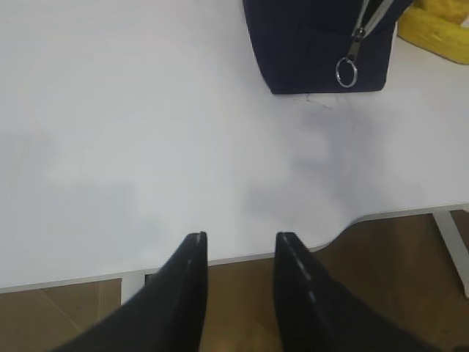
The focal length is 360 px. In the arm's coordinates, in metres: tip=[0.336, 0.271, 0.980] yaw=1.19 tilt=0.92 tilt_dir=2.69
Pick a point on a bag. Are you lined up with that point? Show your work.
Bag: at (302, 38)
Going straight down, the gripper lands at: (212, 339)
Error right in the image ~ 0.072 m
Error up in the image ~ 0.261 m
Image right, in the arm's axes = (cos(yaw), sin(yaw)) = (cos(1.19), sin(1.19)) = (0.372, 0.928)
Image up, in the arm's axes = (-sin(yaw), cos(yaw)) = (-0.928, 0.372)
Move = error right * image right + error up * image up = 0.072 * (0.372, 0.928) + 0.261 * (-0.928, 0.372) = (-0.215, 0.164) m
Target = tip + move = (0.336, 0.271) + (-0.215, 0.164) = (0.121, 0.435) m
Length of the move = sqrt((-0.215)**2 + 0.164**2) = 0.270 m
Lined up (within 0.02 m)? 0.270 >= 0.02, so no
